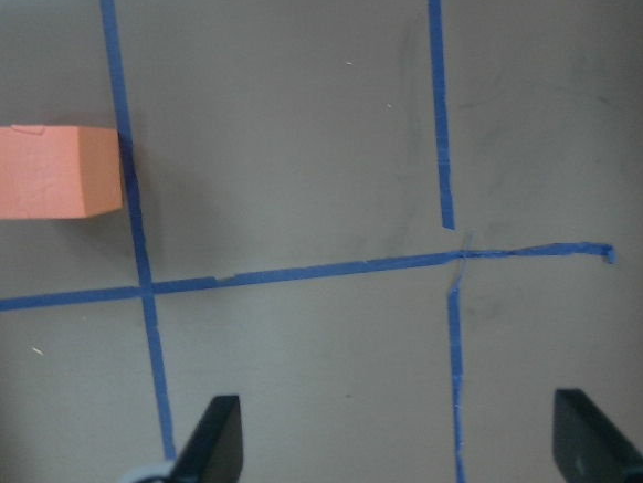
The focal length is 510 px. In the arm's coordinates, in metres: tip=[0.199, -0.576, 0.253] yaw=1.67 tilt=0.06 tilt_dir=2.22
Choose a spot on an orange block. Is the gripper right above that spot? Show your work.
Orange block: at (60, 170)
Spot straight below the gripper: (356, 269)
Offset right in the picture ≈ -0.197 m
Offset up in the picture ≈ 0.082 m
Picture right, in the arm's axes = (cos(yaw), sin(yaw)) = (cos(1.67), sin(1.67)) = (-0.099, 0.995)
Picture up, in the arm's axes = (-sin(yaw), cos(yaw)) = (-0.995, -0.099)
Move = offset right · picture right + offset up · picture up = -0.197 · (-0.099, 0.995) + 0.082 · (-0.995, -0.099) = (-0.062, -0.204) m
Target = tip + move = (0.199, -0.576) + (-0.062, -0.204) = (0.137, -0.780) m
Length of the move = √((-0.062)² + (-0.204)²) = 0.213 m
Lined up (within 0.02 m)? 0.213 ≥ 0.02, so no
